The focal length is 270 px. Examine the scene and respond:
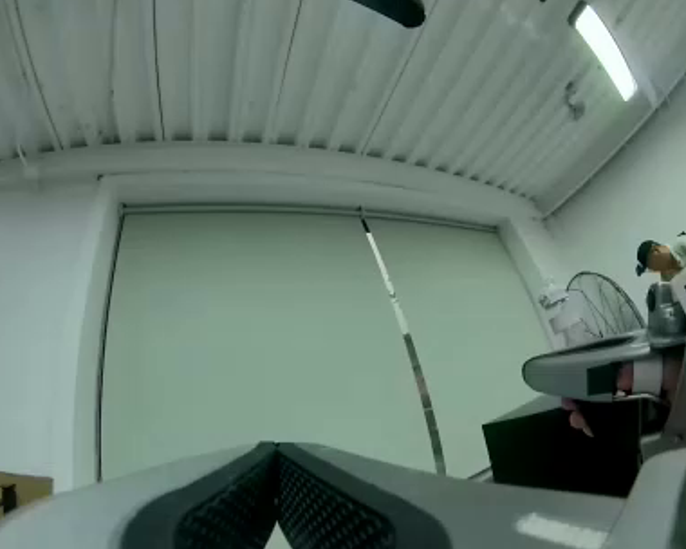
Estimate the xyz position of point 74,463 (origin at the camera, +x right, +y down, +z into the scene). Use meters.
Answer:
(-0.960, 0.698, 0.540)

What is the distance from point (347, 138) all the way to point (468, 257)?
4.822ft

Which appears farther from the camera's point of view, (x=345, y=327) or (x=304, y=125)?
(x=304, y=125)

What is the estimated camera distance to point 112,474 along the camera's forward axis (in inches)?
27.31

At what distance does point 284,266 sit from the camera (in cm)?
166.0

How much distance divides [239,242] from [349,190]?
0.924 m

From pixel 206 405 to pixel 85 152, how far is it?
70.77 inches

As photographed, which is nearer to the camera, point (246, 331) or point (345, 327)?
point (246, 331)

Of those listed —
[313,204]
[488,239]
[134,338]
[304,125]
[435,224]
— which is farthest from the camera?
[488,239]

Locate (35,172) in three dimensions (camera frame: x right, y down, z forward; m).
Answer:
(-1.783, -0.730, 0.964)

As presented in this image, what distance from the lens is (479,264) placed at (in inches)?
100.16

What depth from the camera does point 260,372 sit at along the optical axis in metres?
1.242

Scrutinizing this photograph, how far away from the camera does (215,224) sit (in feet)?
5.367

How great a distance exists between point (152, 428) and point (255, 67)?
79.46 inches

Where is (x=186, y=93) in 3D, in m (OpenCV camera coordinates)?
(-0.858, -1.139, 1.333)

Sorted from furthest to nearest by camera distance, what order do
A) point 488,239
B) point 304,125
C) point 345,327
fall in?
point 488,239
point 304,125
point 345,327

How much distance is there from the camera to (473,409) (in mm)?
1662

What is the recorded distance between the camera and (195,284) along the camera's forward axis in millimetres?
1355

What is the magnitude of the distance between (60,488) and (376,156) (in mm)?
2820

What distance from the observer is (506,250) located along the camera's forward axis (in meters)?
2.963

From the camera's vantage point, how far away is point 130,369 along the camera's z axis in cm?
97.2

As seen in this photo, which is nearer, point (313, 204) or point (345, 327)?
point (345, 327)

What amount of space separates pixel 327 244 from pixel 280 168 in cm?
60.6
